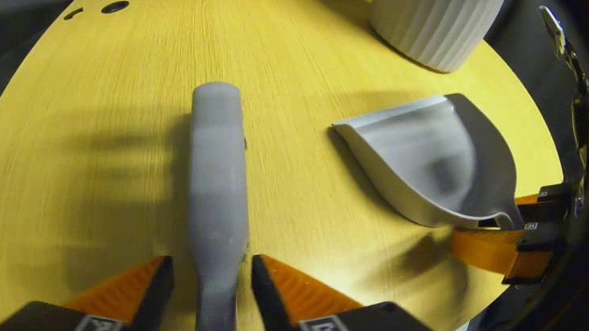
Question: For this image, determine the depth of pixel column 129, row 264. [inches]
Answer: 5 inches

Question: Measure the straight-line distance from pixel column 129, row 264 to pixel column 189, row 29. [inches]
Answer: 12 inches

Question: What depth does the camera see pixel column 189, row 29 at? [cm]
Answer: 25 centimeters

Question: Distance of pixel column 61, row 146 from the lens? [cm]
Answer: 15 centimeters

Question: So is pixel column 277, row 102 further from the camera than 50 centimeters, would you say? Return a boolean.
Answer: false

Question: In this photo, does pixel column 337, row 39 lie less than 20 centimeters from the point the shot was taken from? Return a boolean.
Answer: false

